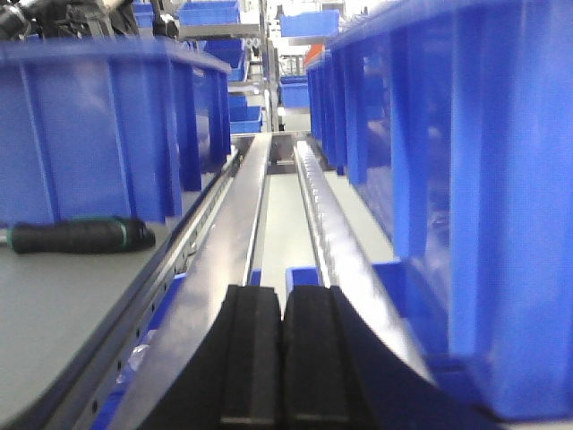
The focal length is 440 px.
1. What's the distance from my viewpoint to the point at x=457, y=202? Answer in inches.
I'd estimate 7.6 in.
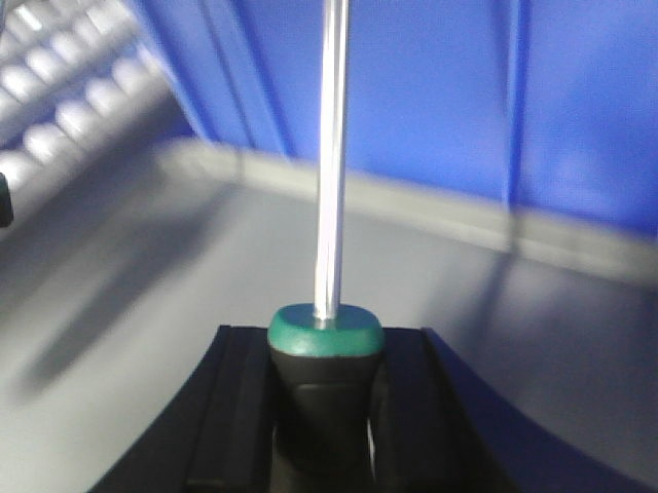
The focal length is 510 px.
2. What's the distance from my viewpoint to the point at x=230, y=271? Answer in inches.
I'd estimate 11.2 in.
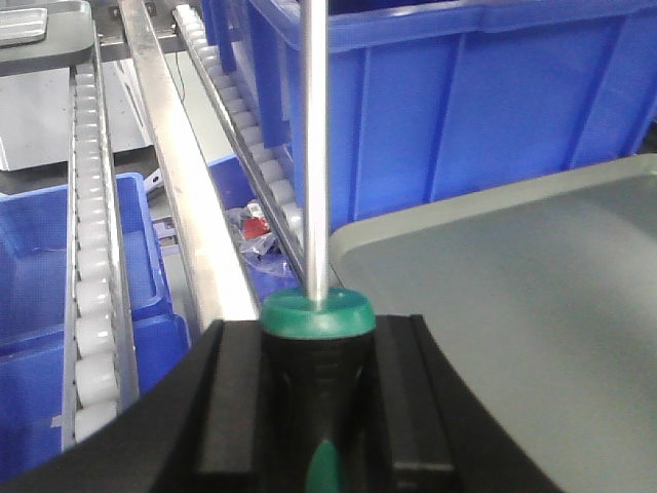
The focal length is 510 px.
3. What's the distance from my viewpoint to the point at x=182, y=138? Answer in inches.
I'd estimate 19.4 in.
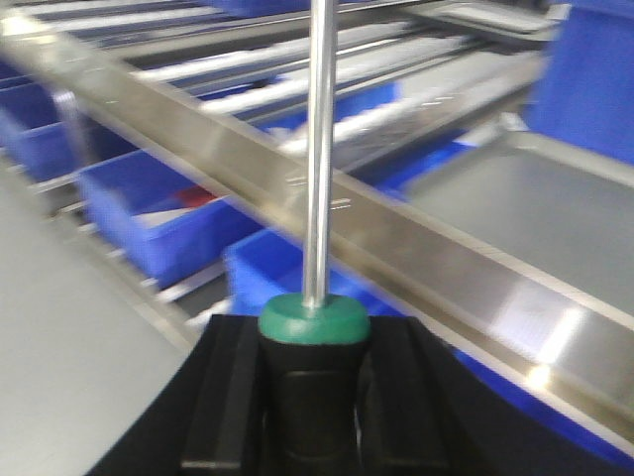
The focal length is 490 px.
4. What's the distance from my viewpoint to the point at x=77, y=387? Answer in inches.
I'd estimate 45.9 in.
